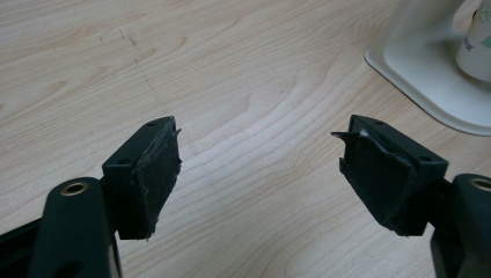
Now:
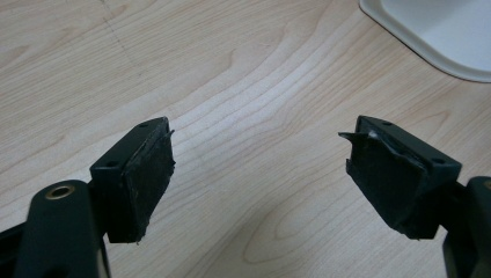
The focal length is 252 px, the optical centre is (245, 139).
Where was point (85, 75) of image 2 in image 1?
[115, 111]
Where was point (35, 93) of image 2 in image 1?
[69, 125]
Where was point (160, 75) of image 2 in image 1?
[183, 114]
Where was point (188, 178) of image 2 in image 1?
[204, 213]
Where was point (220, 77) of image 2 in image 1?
[237, 118]
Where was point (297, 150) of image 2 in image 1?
[306, 191]
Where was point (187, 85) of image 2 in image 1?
[207, 124]
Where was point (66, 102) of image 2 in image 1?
[97, 135]
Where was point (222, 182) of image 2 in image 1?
[236, 218]
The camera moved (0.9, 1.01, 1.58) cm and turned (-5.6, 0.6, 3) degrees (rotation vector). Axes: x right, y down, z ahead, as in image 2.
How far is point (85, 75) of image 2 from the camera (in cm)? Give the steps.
In image 1: (115, 111)
Lens distortion: small
Without the rotation = (115, 111) rotated by (5.6, -0.6, -3) degrees = (108, 93)
Disparity in x = 108 - 85 = 23 px
Pixels from centre = 108 - 245 = -137 px
Depth = (focal length * move right - pixels from centre * move ahead) / disparity = (252 * 0.9 - (-137) * 1.58) / 23 = (226.8 - (-216.46)) / 23 = 443.26 / 23 = 19.3 cm
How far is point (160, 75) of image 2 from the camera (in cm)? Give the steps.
In image 1: (183, 114)
Lens distortion: small
Without the rotation = (183, 114) rotated by (5.6, -0.6, -3) degrees = (177, 92)
Disparity in x = 177 - 160 = 17 px
Pixels from centre = 177 - 245 = -68 px
Depth = (focal length * move right - pixels from centre * move ahead) / disparity = (252 * 0.9 - (-68) * 1.58) / 17 = (226.8 - (-107.44)) / 17 = 334.24 / 17 = 19.7 cm
